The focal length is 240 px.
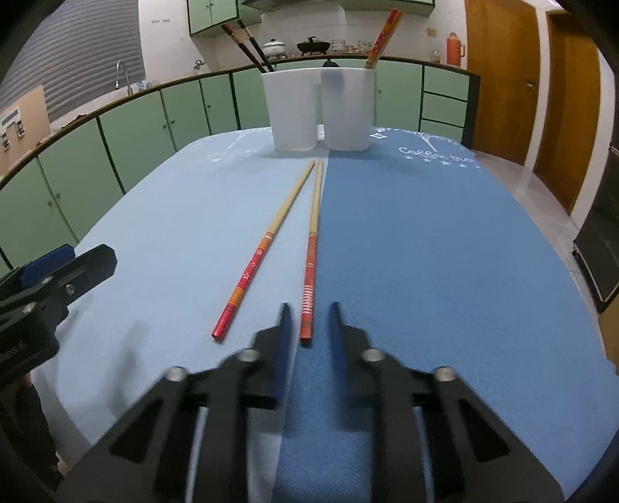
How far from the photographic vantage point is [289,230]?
18.7 centimetres

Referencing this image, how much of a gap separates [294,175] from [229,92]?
2.188m

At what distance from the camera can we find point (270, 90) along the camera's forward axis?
26.1 cm

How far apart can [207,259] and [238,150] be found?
0.834ft

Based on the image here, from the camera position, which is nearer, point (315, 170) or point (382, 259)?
point (382, 259)

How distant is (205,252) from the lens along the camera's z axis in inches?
6.88

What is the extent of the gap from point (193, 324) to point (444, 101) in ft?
6.658

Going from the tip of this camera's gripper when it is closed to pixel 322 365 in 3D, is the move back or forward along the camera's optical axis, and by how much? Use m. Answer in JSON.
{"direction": "back", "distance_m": 0.021}

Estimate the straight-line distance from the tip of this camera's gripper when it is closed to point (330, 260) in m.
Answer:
0.046

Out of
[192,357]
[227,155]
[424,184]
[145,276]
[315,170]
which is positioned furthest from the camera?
[227,155]

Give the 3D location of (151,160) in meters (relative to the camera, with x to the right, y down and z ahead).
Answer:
(-1.049, -0.610, 1.223)

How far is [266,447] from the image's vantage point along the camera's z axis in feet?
0.255

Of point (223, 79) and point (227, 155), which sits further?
point (223, 79)

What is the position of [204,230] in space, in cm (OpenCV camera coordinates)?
(-9.5, -2.0, 19.7)

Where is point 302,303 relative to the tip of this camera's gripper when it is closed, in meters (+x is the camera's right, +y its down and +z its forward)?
(-0.005, -0.008, 0.001)

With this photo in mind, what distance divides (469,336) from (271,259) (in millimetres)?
139

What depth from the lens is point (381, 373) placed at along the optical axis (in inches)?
2.60

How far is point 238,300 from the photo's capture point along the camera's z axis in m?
0.136

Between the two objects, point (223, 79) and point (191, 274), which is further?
point (223, 79)

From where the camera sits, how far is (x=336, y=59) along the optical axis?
138.6 cm

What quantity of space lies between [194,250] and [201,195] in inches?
3.90

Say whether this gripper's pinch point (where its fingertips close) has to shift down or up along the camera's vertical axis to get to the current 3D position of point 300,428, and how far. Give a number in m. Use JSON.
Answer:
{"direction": "down", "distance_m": 0.042}

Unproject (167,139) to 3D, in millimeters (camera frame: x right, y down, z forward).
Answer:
(-984, -782, 1284)

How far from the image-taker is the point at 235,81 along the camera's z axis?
171.4 cm

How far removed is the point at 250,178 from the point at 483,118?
2.608 metres

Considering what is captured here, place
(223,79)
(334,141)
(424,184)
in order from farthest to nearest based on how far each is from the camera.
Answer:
(223,79), (334,141), (424,184)

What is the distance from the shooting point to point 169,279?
15.6 cm
